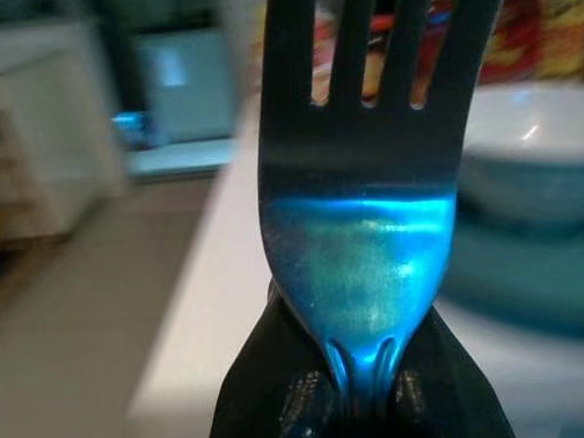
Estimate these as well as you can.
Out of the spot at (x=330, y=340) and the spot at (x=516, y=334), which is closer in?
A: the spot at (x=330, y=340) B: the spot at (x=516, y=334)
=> A
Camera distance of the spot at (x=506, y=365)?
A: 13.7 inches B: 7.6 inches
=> B
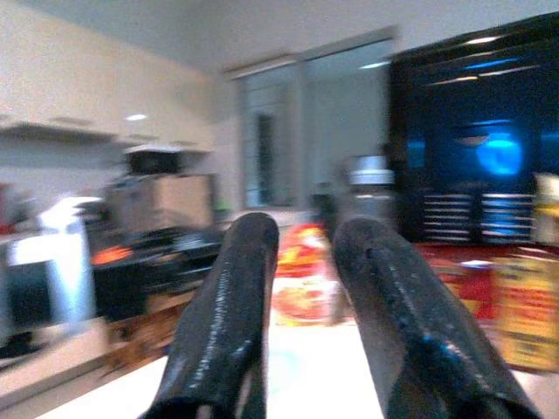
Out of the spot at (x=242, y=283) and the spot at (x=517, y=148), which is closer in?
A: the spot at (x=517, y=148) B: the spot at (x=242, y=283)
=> B
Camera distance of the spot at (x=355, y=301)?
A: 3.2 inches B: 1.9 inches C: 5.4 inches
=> A
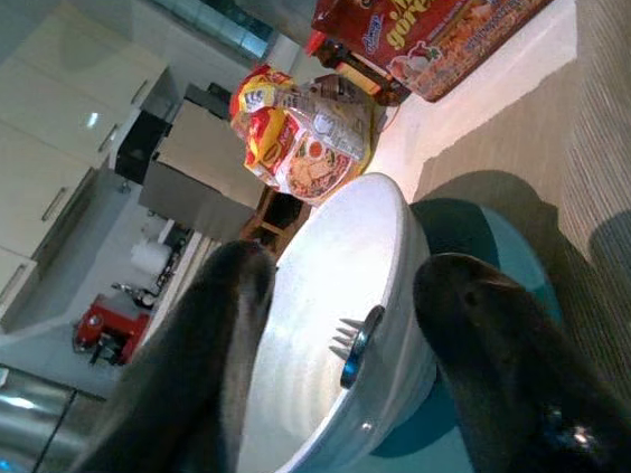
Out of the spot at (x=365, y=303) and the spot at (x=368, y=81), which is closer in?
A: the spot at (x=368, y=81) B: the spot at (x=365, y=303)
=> B
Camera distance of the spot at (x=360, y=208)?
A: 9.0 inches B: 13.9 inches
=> A
